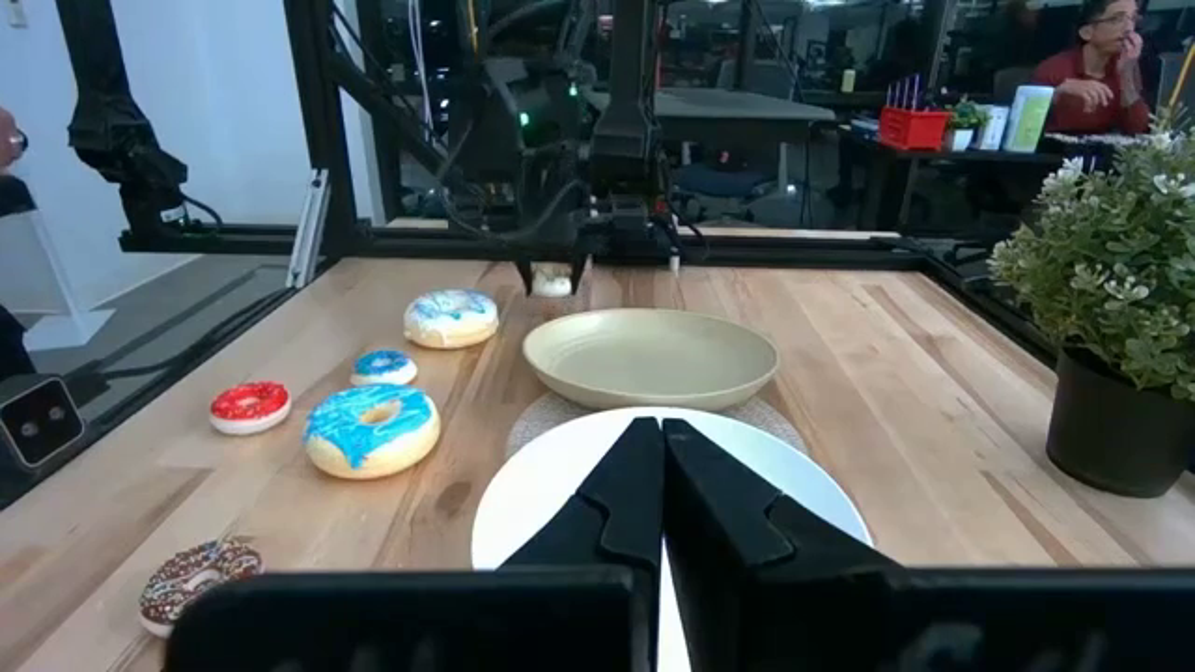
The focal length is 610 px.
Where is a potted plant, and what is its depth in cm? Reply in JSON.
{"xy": [1096, 267], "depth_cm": 32.4}
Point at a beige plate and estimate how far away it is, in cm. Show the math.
Pixel: (620, 357)
Edge pixels: (527, 356), (777, 361)
Span in pixels = √((777 − 527)² + (361 − 356)²) = 250 px
Actual span ≈ 18.9 cm
Depth = focal length × actual span ÷ span in pixels = 610 × 18.9 ÷ 250 = 46.1 cm
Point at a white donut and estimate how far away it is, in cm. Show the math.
Pixel: (450, 320)
Edge pixels: (404, 319), (497, 319)
Span in pixels = 497 − 404 = 93 px
Actual span ≈ 8.1 cm
Depth = focal length × actual span ÷ span in pixels = 610 × 8.1 ÷ 93 = 53.1 cm
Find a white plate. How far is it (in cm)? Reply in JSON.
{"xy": [536, 478], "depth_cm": 33.5}
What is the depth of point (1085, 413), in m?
0.365
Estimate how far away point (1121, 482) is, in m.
0.367
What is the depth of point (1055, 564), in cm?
31.8
